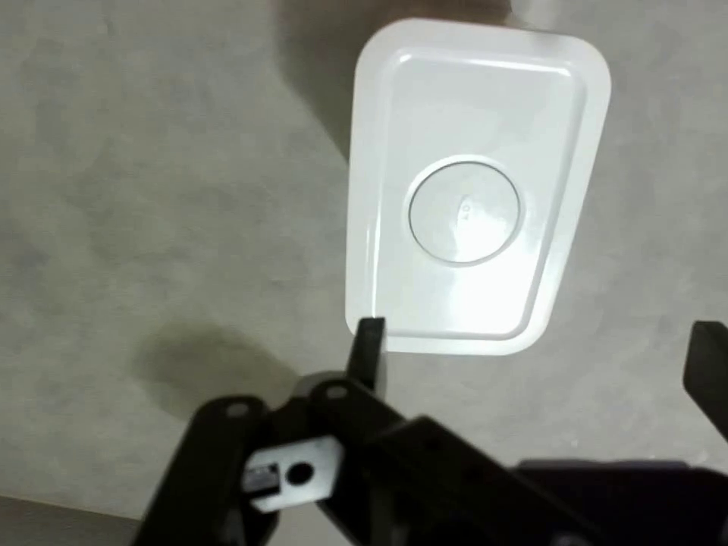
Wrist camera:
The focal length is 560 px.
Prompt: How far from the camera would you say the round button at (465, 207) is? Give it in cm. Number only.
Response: 25.1

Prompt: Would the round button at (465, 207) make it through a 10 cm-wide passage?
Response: Yes.

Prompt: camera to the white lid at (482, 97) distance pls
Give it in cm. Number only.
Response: 22.6

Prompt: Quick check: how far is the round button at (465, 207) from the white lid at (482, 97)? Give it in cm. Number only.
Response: 4.9

